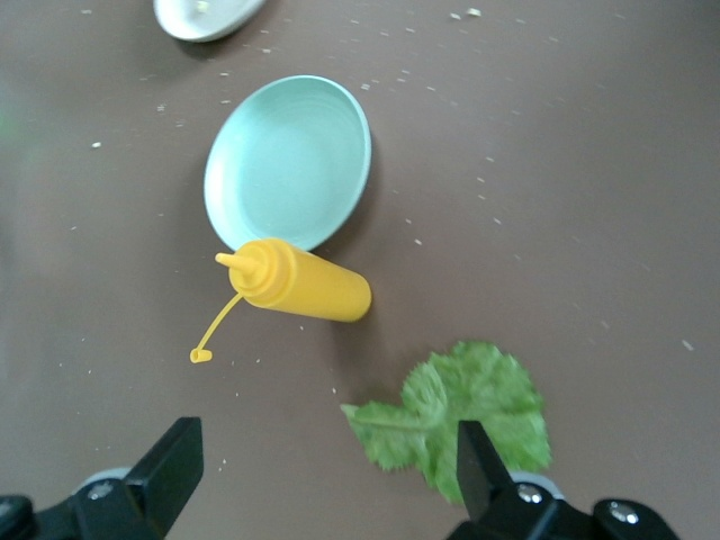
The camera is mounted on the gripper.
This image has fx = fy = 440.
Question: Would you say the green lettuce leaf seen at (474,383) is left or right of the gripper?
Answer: Right.

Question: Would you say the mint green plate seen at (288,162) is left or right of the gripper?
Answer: Left.

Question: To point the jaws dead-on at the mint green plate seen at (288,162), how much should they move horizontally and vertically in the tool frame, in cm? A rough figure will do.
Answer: 7 cm to the left, 14 cm up.

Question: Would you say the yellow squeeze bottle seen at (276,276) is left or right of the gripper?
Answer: Left.

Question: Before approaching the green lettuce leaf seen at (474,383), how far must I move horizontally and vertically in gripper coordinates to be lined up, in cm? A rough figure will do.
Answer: 10 cm to the right, 5 cm down.

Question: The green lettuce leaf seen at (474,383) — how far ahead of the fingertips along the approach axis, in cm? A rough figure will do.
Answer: 18 cm.

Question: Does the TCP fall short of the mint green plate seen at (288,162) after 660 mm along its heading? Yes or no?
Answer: No.

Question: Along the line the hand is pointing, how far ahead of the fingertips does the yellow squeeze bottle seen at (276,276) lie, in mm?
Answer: 114 mm.

